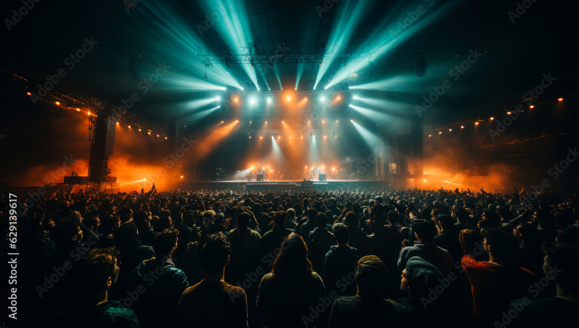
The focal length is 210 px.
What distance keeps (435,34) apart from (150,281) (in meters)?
12.5

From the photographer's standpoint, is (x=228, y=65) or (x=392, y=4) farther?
(x=228, y=65)

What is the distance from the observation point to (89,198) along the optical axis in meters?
8.48

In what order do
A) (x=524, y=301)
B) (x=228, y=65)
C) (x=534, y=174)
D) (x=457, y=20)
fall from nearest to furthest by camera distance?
(x=524, y=301) < (x=457, y=20) < (x=228, y=65) < (x=534, y=174)

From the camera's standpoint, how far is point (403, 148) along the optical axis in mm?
17203

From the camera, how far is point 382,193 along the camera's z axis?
417 inches

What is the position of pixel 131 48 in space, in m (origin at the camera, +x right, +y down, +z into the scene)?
(-7.79, -5.69, 10.29)

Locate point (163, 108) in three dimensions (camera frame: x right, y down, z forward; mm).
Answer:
(-10448, -4612, 17359)

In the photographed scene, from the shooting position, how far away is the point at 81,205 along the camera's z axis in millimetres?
5512

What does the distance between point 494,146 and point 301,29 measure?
654 inches

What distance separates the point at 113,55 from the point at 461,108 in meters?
22.0

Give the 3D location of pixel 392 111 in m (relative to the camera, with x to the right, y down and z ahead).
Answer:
(9.08, -4.58, 18.39)

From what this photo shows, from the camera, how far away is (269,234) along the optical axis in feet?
9.36

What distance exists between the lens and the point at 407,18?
8359mm

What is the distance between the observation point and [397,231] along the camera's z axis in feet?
10.6

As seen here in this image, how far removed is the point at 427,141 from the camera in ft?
68.4

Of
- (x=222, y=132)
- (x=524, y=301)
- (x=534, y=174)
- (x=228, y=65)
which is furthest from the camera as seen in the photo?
(x=222, y=132)

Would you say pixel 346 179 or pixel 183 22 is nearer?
pixel 183 22

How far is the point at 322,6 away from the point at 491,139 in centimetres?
1633

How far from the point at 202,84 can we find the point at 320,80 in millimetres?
8430

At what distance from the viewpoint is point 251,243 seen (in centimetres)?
286

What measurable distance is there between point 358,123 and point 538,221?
64.5ft

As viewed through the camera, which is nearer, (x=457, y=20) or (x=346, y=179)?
(x=457, y=20)
